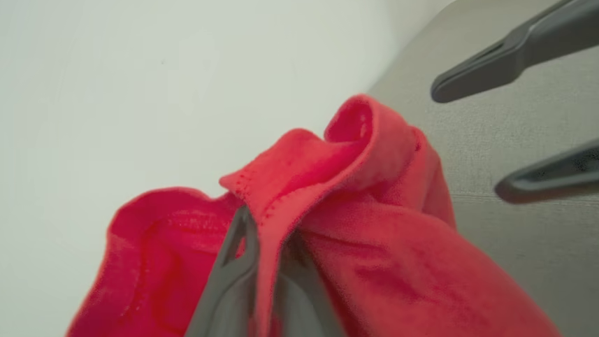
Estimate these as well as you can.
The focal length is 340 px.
Between the point at 516,262 and the point at 179,4, how much farther out is the latter? I need it in mm. -> 76 millimeters
The point at 573,269 is how far from the camera? I need it in mm. -> 365 millimeters
How far is the point at 12,252 from where the picture was taken? I need it in mm. -> 337 millimeters
How far from the camera would you say the point at 26,333 is? I need it in mm. -> 347 millimeters
How much is the distance from the point at 172,147 to the point at 79,61? I need it in mm. -> 160 millimeters
In this photo, does the point at 79,61 lie less than 950 millimeters from the point the shot was taken from? True or false? -> True
Please report the distance between the lens and the point at 172,147. I need it in mm. -> 477 millimeters
Measure how far the point at 12,252 and the point at 26,333 are from each other. I need it in mm. -> 95 millimeters
